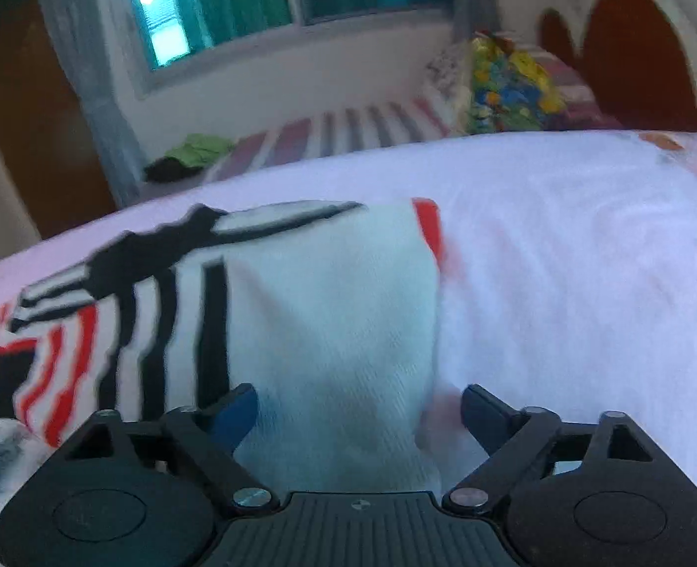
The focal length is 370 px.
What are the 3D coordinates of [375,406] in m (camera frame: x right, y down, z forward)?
(0.010, 0.046, 0.133)

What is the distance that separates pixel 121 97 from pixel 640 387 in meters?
2.130

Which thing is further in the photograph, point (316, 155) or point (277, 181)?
point (316, 155)

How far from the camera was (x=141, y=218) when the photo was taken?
0.370 m

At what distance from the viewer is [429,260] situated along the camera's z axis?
19.8 centimetres

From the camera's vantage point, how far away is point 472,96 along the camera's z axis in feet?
3.378

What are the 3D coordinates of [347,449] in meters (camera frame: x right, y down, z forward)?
(-0.001, 0.058, 0.121)

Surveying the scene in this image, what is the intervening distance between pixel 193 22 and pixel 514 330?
197.7cm

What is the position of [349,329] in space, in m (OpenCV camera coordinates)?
(0.000, 0.021, 0.165)

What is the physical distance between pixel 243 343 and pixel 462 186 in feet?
0.671

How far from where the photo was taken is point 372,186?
301 millimetres

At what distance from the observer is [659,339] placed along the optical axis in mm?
129

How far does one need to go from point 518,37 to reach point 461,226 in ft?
4.508

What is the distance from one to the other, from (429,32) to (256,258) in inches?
67.52

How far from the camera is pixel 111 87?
4.564 feet

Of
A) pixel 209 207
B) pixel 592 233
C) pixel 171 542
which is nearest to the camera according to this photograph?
pixel 171 542

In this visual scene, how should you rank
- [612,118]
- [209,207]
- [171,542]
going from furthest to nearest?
[612,118]
[209,207]
[171,542]

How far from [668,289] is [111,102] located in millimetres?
2097

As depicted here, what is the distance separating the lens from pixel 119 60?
1348 millimetres

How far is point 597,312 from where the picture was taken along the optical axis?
15.2cm

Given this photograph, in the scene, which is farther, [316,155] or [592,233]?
[316,155]

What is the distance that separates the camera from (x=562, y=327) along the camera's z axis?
151 mm

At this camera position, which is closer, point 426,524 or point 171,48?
point 426,524
